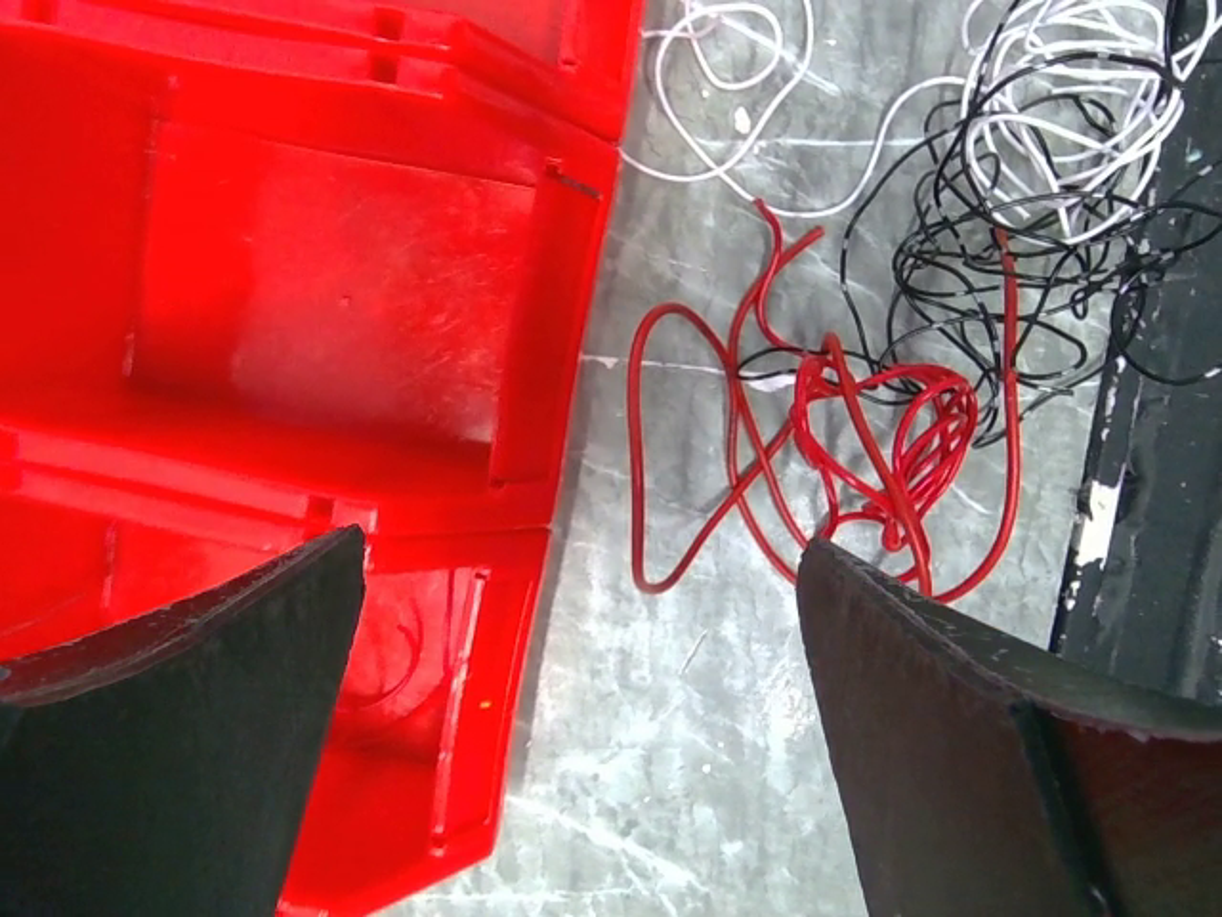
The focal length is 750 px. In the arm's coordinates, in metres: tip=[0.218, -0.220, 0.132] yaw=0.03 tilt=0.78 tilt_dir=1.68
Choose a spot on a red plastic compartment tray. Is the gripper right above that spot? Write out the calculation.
Red plastic compartment tray: at (298, 247)
Going straight down, the gripper lands at: (620, 477)
Gap right in the image ~ -0.114 m
Gap up in the image ~ 0.080 m
Image right, in the arm's axes = (cos(yaw), sin(yaw)) = (cos(0.03), sin(0.03)) = (1.000, 0.030)
Image up, in the arm's axes = (-sin(yaw), cos(yaw)) = (-0.030, 1.000)
Move = gap right * image right + gap up * image up = -0.114 * (1.000, 0.030) + 0.080 * (-0.030, 1.000) = (-0.116, 0.077) m
Target = tip + move = (0.218, -0.220) + (-0.116, 0.077) = (0.102, -0.143) m
Length of the move = sqrt((-0.116)**2 + 0.077**2) = 0.139 m
Lined up (within 0.02 m)? 0.139 >= 0.02, so no
